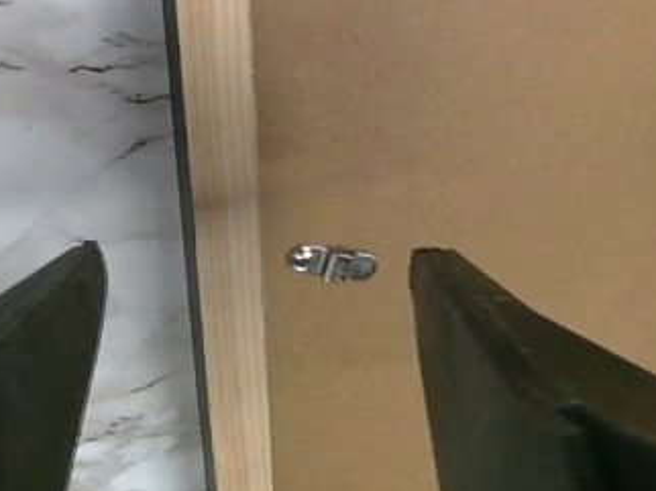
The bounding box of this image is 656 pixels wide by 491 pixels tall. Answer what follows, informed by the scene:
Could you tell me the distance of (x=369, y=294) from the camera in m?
0.21

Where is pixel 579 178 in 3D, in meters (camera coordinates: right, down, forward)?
(0.068, -0.018, 0.218)

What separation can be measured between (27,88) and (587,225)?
15.2 centimetres

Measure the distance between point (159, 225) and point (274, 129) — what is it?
1.43 inches

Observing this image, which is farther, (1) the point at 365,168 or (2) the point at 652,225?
(2) the point at 652,225

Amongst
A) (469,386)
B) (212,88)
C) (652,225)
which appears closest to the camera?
(469,386)

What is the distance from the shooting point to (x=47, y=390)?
0.08 meters

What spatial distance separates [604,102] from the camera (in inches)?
8.21

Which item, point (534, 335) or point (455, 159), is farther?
point (455, 159)

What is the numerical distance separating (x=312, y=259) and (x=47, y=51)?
81mm

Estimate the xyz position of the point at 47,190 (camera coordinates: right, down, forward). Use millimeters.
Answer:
(-63, -12, 177)

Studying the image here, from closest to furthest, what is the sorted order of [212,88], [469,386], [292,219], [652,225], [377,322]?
[469,386], [377,322], [212,88], [292,219], [652,225]

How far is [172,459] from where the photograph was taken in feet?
0.75

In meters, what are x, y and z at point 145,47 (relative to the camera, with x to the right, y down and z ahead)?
(-0.039, -0.043, 0.168)

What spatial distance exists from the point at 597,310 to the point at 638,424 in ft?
0.59

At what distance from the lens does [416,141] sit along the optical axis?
199 mm

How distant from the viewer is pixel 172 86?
0.561 feet

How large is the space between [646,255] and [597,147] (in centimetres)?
4.3

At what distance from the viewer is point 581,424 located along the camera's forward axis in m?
0.07

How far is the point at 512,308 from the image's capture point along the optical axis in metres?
0.11

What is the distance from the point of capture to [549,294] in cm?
23.1

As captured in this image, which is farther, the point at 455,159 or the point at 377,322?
the point at 455,159
